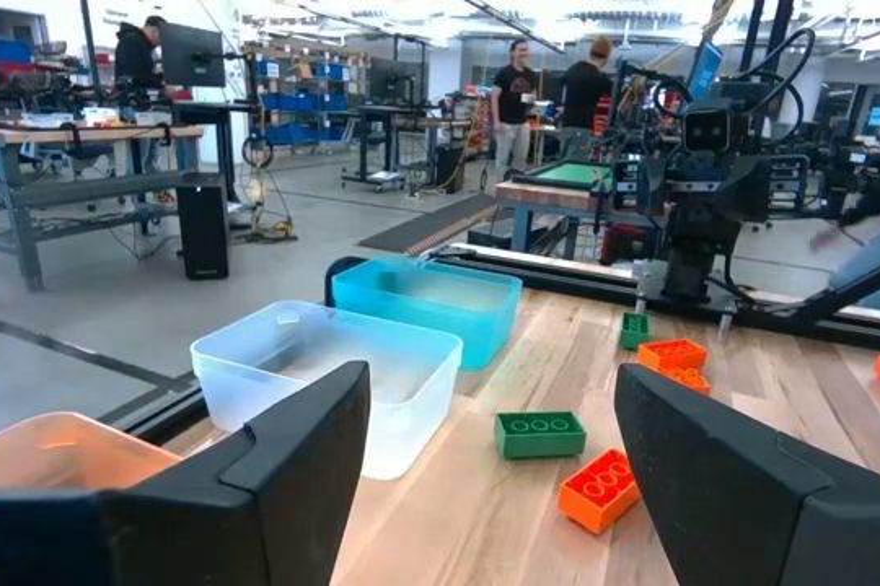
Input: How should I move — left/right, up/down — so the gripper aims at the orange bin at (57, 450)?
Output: left: 24.4 centimeters, down: 13.3 centimeters
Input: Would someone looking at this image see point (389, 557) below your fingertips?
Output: yes
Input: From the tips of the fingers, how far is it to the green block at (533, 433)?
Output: 30.0 centimeters
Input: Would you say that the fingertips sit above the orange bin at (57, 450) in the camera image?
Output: yes
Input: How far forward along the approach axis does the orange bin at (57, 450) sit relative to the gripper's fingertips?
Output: 16.0 centimeters
